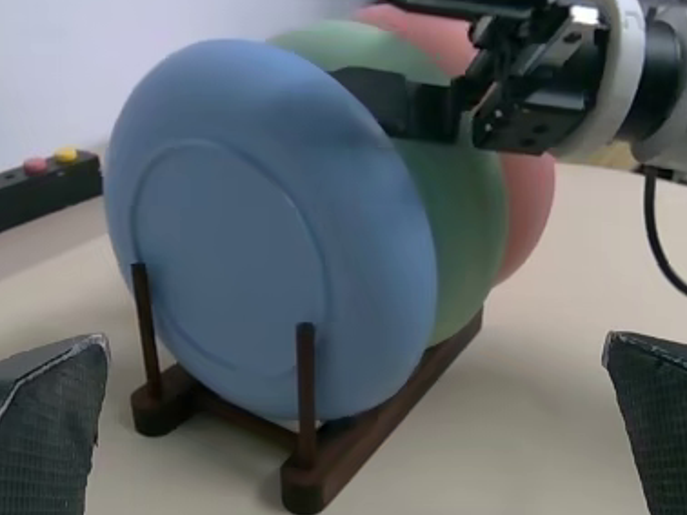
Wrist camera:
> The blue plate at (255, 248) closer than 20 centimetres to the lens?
No.
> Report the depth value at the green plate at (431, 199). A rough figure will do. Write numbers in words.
Thirty-one centimetres.
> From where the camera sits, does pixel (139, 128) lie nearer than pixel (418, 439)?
Yes.
